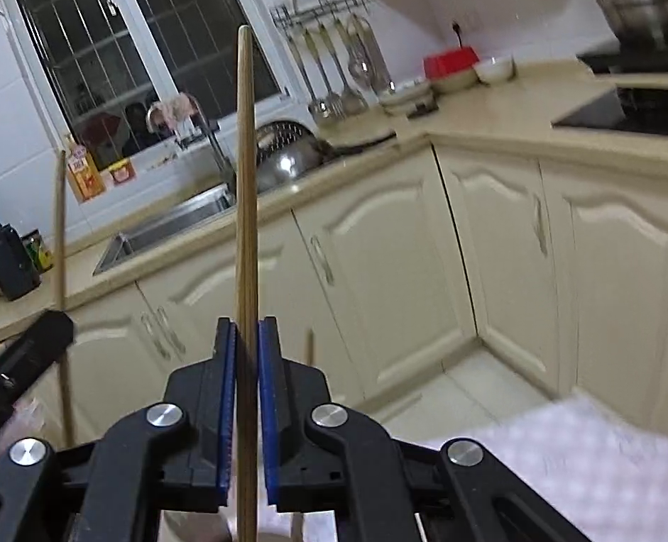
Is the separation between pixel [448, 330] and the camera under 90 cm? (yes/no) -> no
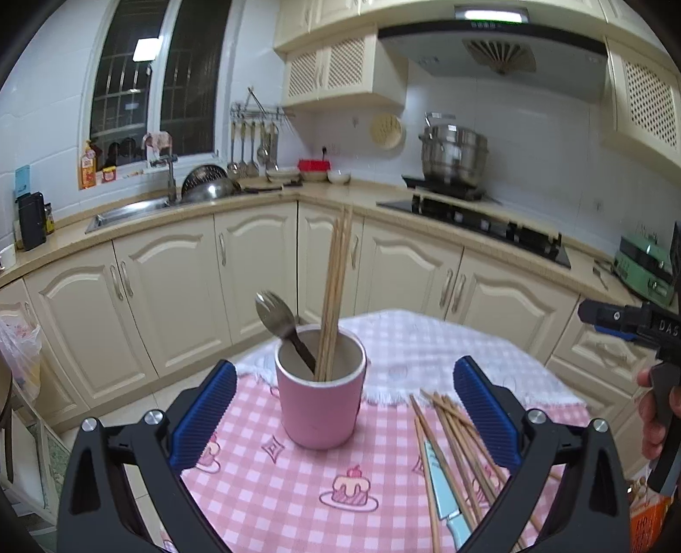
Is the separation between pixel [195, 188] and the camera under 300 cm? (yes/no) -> yes
